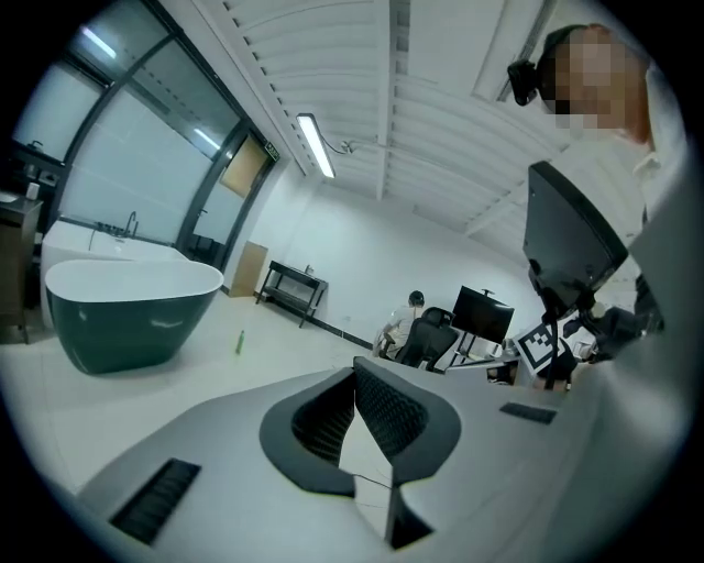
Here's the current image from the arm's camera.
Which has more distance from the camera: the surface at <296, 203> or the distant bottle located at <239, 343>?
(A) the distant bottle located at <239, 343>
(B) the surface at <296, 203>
B

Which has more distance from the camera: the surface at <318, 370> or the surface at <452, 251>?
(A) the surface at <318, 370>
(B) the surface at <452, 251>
B

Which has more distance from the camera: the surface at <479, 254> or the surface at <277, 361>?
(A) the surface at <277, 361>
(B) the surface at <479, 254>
B

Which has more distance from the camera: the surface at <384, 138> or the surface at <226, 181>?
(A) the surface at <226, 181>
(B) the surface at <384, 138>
A

